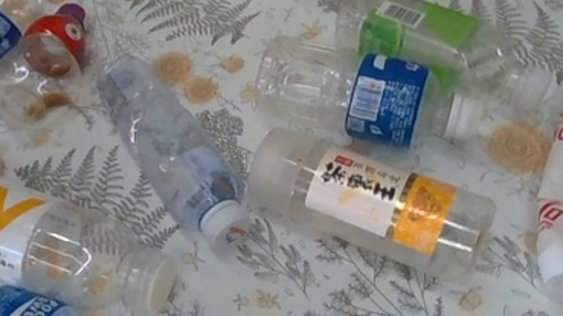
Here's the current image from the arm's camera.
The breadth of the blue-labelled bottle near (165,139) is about 2.2 inches.
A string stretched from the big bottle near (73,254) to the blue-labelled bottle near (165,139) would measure 4.2 inches.
